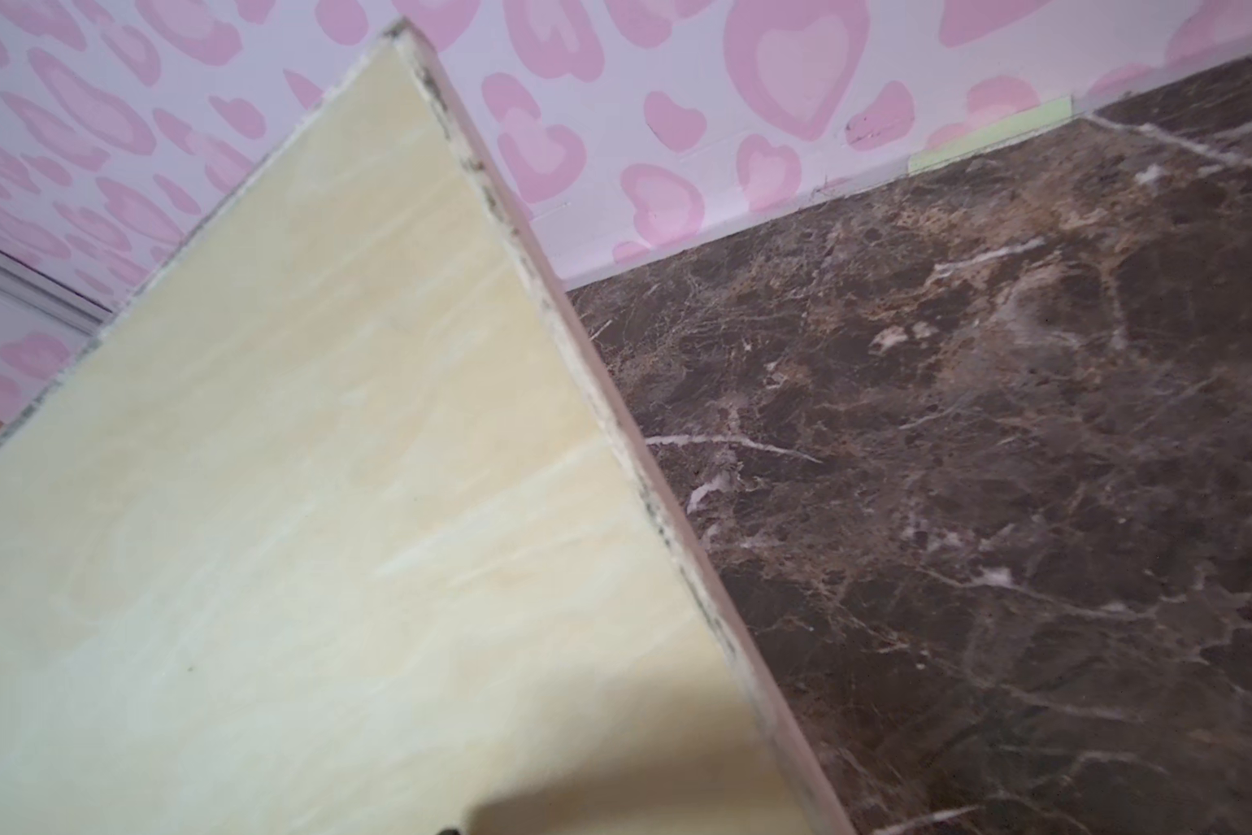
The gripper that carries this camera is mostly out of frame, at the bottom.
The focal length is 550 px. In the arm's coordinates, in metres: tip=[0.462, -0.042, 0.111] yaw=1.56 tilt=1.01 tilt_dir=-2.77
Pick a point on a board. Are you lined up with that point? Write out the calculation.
Board: at (321, 597)
Going straight down, the gripper lands at: (695, 800)
Gap right in the picture ≈ -0.053 m
Gap up in the picture ≈ 0.029 m
Picture right, in the arm's axes = (cos(yaw), sin(yaw)) = (cos(1.56), sin(1.56)) = (0.011, 1.000)
Picture up, in the arm's axes = (-sin(yaw), cos(yaw)) = (-1.000, 0.011)
Move = gap right × picture right + gap up × picture up = -0.053 × (0.011, 1.000) + 0.029 × (-1.000, 0.011) = (-0.030, -0.053) m
Goal = tip + move = (0.462, -0.042) + (-0.030, -0.053) = (0.432, -0.095) m
Length of the move = √((-0.030)² + (-0.053)²) = 0.061 m
Lined up (within 0.02 m)? 0.061 ≥ 0.02, so no
